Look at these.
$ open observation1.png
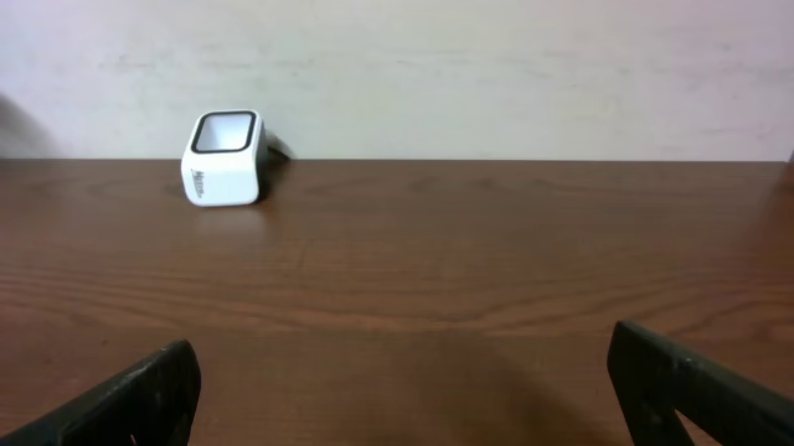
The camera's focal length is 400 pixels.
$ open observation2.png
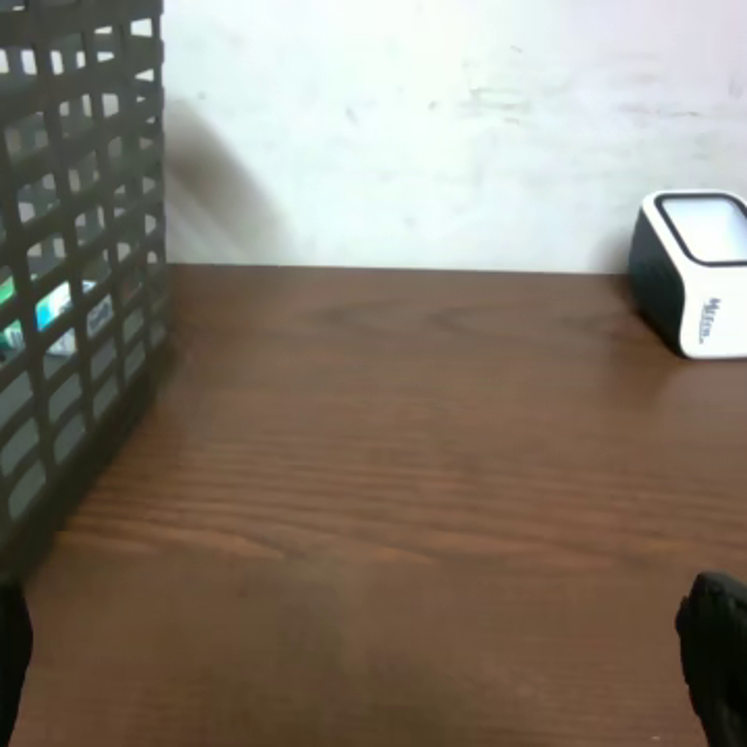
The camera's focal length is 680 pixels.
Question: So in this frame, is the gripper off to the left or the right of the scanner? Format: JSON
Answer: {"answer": "left"}

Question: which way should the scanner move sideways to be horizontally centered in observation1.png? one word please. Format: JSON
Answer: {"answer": "right"}

